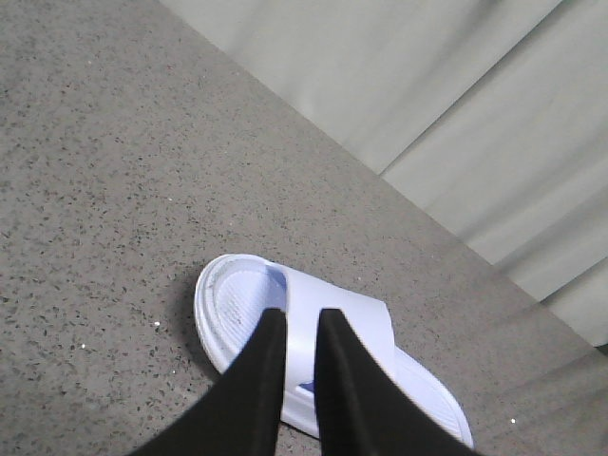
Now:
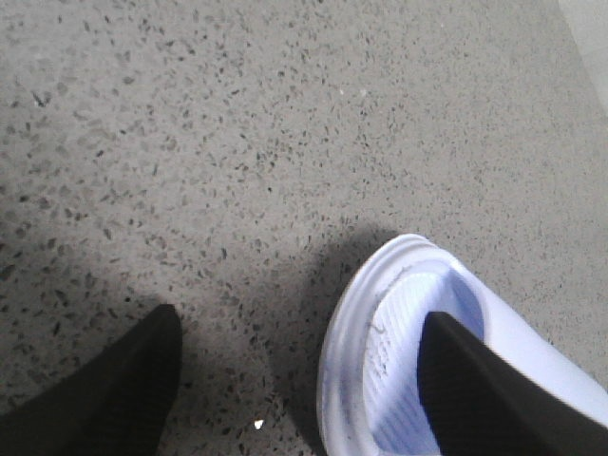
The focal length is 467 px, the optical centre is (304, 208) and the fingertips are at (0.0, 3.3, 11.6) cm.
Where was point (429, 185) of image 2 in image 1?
[249, 236]
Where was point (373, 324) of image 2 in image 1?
[219, 298]
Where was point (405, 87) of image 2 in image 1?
[212, 189]
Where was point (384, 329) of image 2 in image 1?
[231, 301]
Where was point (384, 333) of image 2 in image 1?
[232, 303]
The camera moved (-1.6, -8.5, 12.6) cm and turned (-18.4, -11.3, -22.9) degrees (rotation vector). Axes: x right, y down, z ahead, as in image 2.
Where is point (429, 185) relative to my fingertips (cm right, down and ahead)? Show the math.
Same point in image 1: (249, 236)
Lens distortion: small
Corrected for the turn = (249, 236) rotated by (18.4, 11.3, 22.9) degrees = (363, 81)
Disparity in y = 81 - 185 = -104 px
Pixels from centre = 81 - 208 = -127 px
Depth = (focal length * move down - pixels from centre * move ahead) / disparity = (467 * (-8.5) - (-127) * 12.6) / (-104) = (-3969.5 - (-1600.2)) / (-104) = -2369.3 / (-104) = 22.8 cm
Right of the camera = (x - centre x) * depth / focal length = (429 - 304) * 22.8 / 467 = 6.1 cm
Down from the camera = (y - centre y) * depth / focal length = (185 - 208) * 22.8 / 467 = -1.1 cm
From the fingertips = (right, down, depth) - fingertips = (6.1, -1.1, 22.8) - (0.0, 3.3, 11.6) = (6.1, -4.4, 11.2) cm
Between the fingers? no
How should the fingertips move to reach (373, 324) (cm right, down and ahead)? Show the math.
Same point in image 1: (219, 298)
Lens distortion: small
Corrected for the turn = (219, 298) rotated by (18.4, 11.3, 22.9) degrees = (312, 129)
Disparity in y = 129 - 324 = -195 px
Pixels from centre = 129 - 208 = -79 px
Depth = (focal length * move down - pixels from centre * move ahead) / disparity = (467 * (-8.5) - (-79) * 12.6) / (-195) = (-3969.5 - (-995.4)) / (-195) = -2974.1 / (-195) = 15.3 cm
Right of the camera = (x - centre x) * depth / focal length = (373 - 304) * 15.3 / 467 = 2.3 cm
Down from the camera = (y - centre y) * depth / focal length = (324 - 208) * 15.3 / 467 = 3.8 cm
From the fingertips = (right, down, depth) - fingertips = (2.3, 3.8, 15.3) - (0.0, 3.3, 11.6) = (2.3, 0.5, 3.7) cm
Between the fingers? no
